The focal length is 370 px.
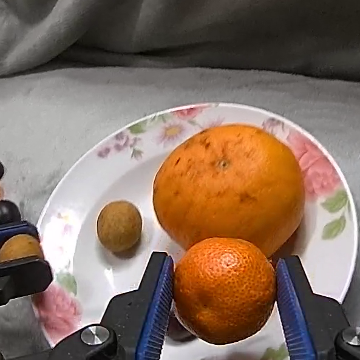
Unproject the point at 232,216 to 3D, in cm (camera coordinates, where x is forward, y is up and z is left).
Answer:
(15.6, -1.6, -2.2)

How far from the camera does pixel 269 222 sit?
157 mm

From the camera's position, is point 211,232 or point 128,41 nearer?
point 211,232

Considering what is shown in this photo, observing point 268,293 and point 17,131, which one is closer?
point 268,293

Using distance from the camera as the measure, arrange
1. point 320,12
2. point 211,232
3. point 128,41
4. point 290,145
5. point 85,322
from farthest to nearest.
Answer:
point 128,41, point 320,12, point 290,145, point 85,322, point 211,232

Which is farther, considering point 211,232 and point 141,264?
point 141,264

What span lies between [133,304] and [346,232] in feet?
0.368

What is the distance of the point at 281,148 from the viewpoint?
0.168 m

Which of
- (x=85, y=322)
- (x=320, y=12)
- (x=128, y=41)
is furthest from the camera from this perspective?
(x=128, y=41)

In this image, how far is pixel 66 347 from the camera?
0.249 ft

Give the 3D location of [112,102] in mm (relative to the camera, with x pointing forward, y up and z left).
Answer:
(324, 68, 61)

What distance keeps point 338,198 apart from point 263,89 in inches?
5.05

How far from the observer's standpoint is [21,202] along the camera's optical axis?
0.930 ft

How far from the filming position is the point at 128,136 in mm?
247

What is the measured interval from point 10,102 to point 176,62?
201 millimetres

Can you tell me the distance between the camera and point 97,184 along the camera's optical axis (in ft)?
0.782

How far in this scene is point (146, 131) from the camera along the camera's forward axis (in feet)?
0.808

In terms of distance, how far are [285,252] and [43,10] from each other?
34.1 cm

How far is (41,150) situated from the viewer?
315 millimetres

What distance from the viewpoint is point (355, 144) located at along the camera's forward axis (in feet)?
0.723

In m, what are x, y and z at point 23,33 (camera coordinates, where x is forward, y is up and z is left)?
(0.386, 0.167, 0.185)

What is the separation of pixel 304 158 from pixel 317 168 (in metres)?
0.010

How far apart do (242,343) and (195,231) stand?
0.055 metres
